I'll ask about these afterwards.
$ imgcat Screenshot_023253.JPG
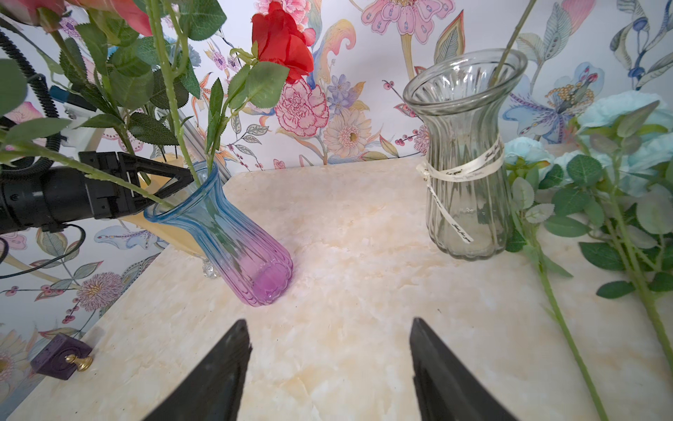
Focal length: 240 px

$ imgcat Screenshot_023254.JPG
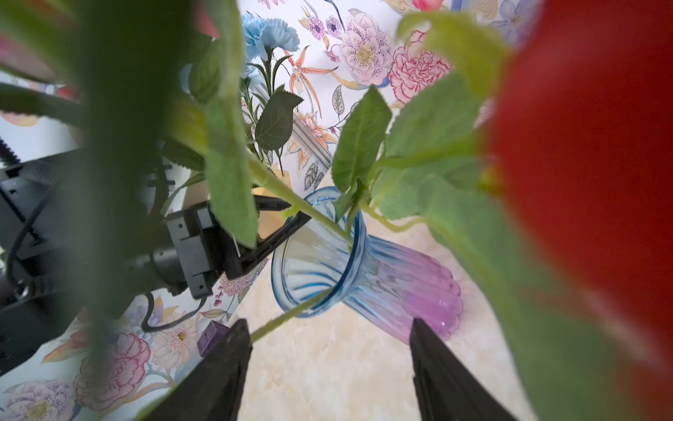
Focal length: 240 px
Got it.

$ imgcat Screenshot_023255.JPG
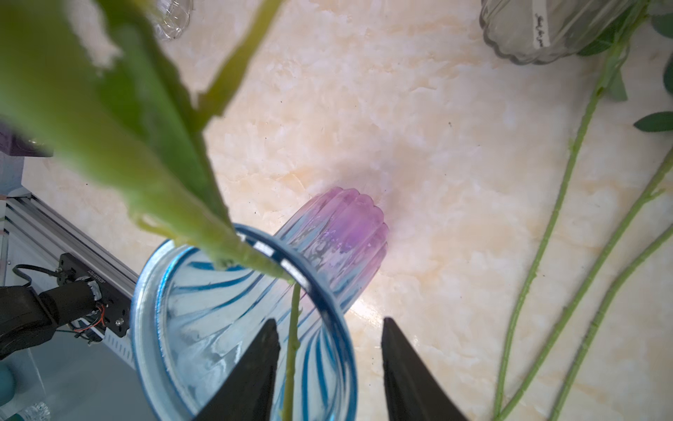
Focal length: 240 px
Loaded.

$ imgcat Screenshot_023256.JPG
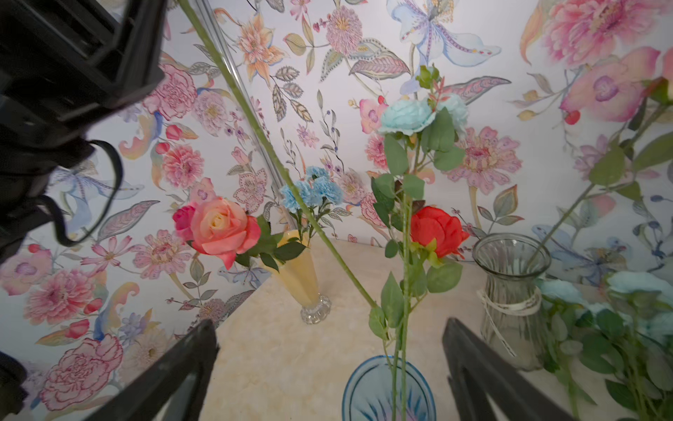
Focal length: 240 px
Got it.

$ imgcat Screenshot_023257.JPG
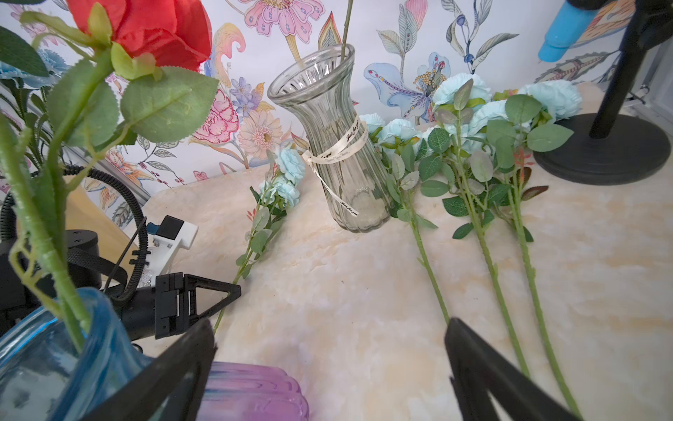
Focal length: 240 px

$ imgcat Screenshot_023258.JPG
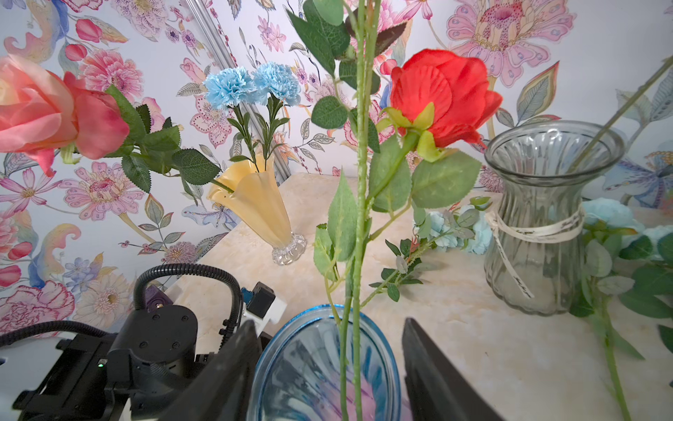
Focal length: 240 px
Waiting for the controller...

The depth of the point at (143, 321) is 23.2 centimetres.
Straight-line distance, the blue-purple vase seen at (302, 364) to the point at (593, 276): 35.3 centimetres.
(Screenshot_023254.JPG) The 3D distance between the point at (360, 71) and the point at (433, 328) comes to 42.0 centimetres.
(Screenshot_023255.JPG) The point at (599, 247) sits 22.8 centimetres from the camera.
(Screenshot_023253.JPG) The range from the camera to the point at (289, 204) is 58.3 centimetres.
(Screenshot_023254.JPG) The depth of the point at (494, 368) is 24.3 centimetres.
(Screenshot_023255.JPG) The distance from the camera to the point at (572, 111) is 22.5 centimetres.
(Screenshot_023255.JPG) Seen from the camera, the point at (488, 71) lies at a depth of 24.1 centimetres.
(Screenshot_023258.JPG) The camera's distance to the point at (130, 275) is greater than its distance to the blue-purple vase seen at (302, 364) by 49.2 centimetres.
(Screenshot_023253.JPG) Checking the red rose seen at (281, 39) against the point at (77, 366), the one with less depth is the red rose seen at (281, 39).
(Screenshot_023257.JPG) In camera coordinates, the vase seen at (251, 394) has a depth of 18.5 centimetres.
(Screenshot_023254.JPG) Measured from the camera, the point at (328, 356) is 37.9 centimetres away.
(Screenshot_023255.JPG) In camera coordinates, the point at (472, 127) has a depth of 25.0 centimetres.
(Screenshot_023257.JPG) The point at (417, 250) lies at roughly 30.5 centimetres from the camera.
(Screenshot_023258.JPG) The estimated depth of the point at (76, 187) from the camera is 57.6 centimetres.
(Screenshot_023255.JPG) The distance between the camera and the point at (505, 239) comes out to 25.1 centimetres.
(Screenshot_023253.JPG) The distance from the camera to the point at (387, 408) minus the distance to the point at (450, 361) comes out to 17.3 centimetres.
